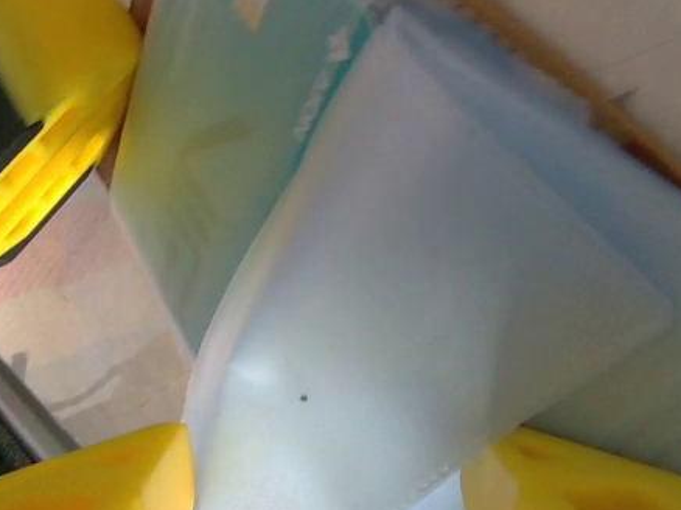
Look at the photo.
Question: Estimate depth: point (120,373).
Answer: Point (120,373) sits about 205 millimetres away.

Question: Estimate the camera's range to point (108,173).
Answer: Estimated at 164 millimetres.

Question: Depth reading at point (19,437)?
Answer: Looks like 312 millimetres.

Question: Need depth of point (457,476) from the camera.
Answer: Maybe 101 millimetres.

Question: If I'm looking through this camera, how far away is point (76,436)?
Answer: 257 millimetres, roughly.

